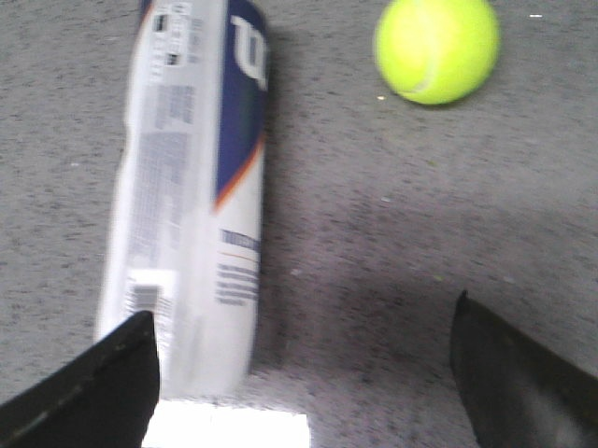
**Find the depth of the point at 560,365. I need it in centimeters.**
8.2

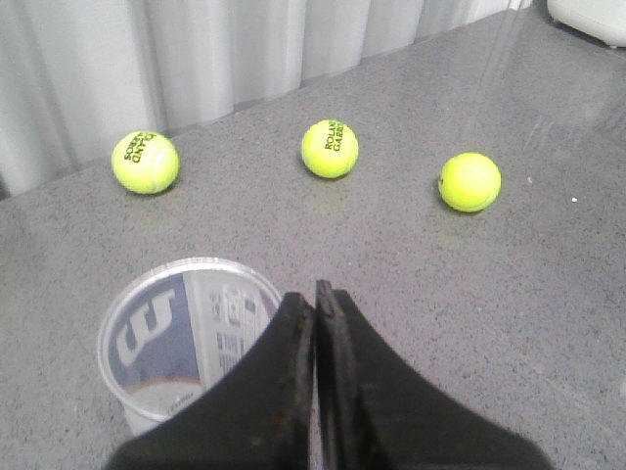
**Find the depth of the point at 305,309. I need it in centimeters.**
11.2

